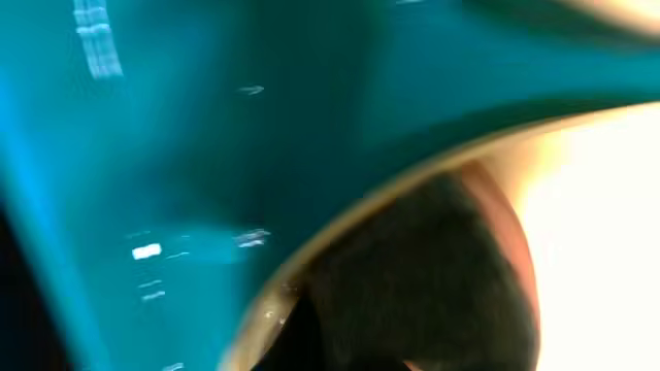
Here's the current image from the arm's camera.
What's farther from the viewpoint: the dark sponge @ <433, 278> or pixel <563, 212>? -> Pixel <563, 212>
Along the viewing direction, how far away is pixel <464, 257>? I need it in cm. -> 8.2 cm
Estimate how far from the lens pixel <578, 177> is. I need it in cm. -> 9.7 cm
